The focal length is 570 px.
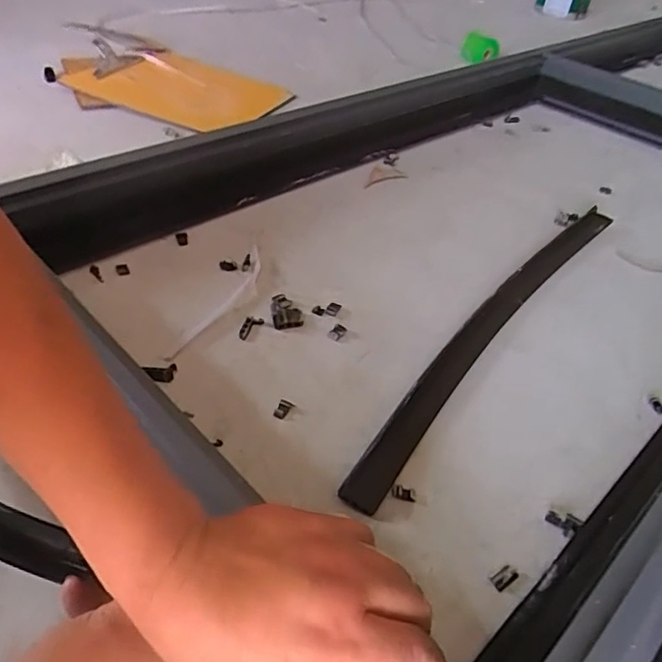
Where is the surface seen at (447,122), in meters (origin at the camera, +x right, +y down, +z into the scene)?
(0.191, -0.341, 0.933)

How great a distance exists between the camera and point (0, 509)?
31.0cm

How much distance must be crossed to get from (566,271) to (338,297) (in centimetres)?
27.8

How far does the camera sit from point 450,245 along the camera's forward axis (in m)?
0.67

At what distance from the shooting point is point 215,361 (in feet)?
1.63

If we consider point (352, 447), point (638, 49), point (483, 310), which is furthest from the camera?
point (638, 49)

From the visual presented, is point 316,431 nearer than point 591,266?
Yes

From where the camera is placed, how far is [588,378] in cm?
53.3

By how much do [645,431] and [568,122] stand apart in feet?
2.37

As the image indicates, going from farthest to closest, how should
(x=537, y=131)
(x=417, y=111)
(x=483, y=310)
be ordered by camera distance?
(x=537, y=131), (x=417, y=111), (x=483, y=310)

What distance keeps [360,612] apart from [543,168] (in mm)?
786

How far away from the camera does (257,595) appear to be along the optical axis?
23.9 cm

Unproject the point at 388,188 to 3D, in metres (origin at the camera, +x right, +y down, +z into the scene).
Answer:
(0.077, -0.191, 0.767)

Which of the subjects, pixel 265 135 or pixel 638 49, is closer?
pixel 265 135

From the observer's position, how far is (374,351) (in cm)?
52.2

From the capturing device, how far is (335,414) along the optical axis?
460mm

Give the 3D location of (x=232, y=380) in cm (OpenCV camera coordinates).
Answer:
(-8.3, 4.2, 48.0)

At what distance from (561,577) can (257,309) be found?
336mm

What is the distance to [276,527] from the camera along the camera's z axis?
0.885 ft

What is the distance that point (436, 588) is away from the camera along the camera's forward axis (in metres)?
0.36

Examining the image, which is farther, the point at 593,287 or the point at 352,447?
the point at 593,287

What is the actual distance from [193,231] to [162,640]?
1.571 feet

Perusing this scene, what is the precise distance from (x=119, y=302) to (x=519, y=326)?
394 millimetres
